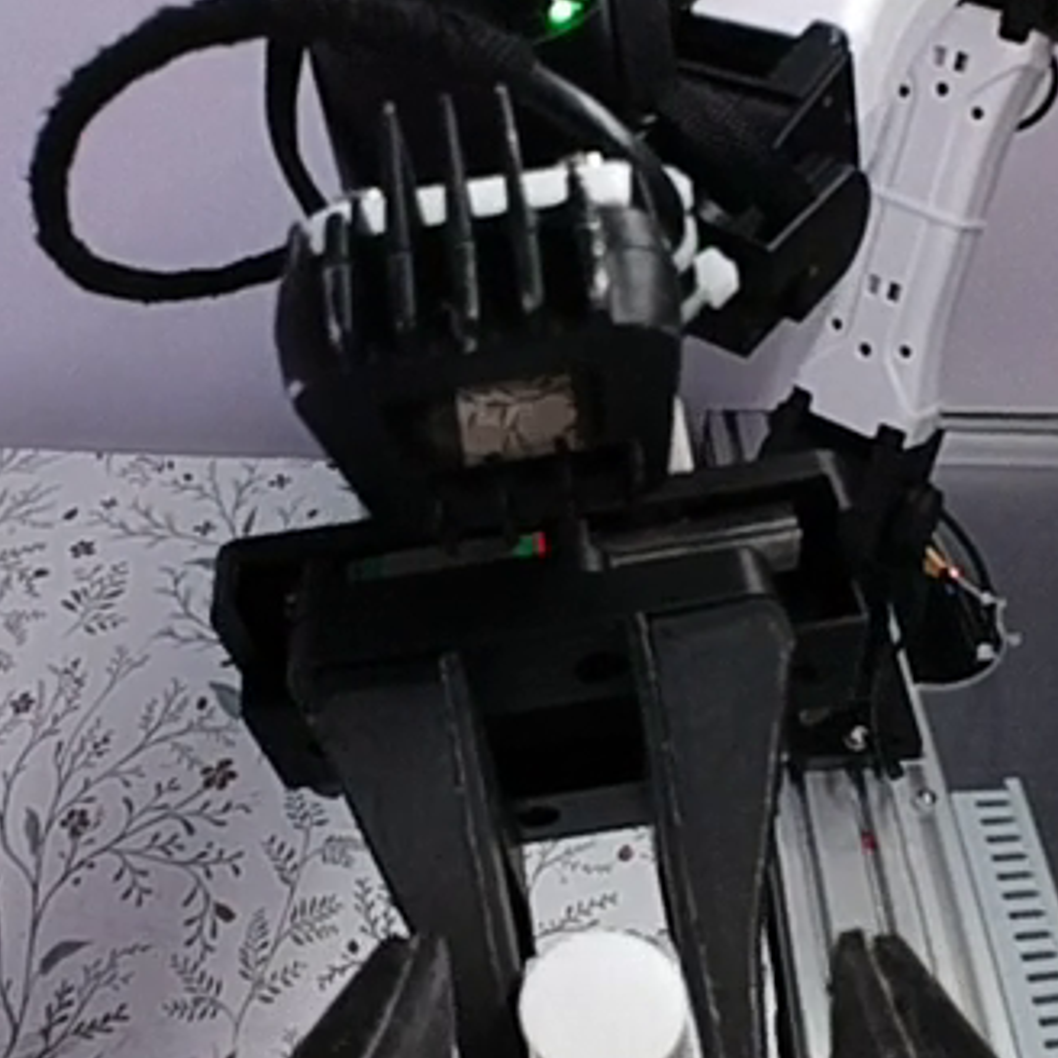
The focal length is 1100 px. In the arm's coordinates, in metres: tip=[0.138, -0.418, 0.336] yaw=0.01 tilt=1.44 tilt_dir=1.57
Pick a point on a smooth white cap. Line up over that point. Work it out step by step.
Smooth white cap: at (601, 998)
Spot straight below the gripper: (642, 984)
Error right in the picture ≈ -0.004 m
Error up in the picture ≈ -0.001 m
Picture right, in the arm's axes = (cos(yaw), sin(yaw)) = (cos(0.01), sin(0.01)) = (1.000, 0.010)
Picture up, in the arm's axes = (-sin(yaw), cos(yaw)) = (-0.010, 1.000)
Move = error right * picture right + error up * picture up = -0.004 * (1.000, 0.010) + (-0.001) * (-0.010, 1.000) = (-0.004, -0.001) m
New position = tip + move = (0.138, -0.418) + (-0.004, -0.001) = (0.134, -0.419) m
Distance to move = sqrt((-0.004)^2 + (-0.001)^2) = 0.004 m
Lined up to begin with (within 0.02 m)? 0.004 < 0.02, so yes
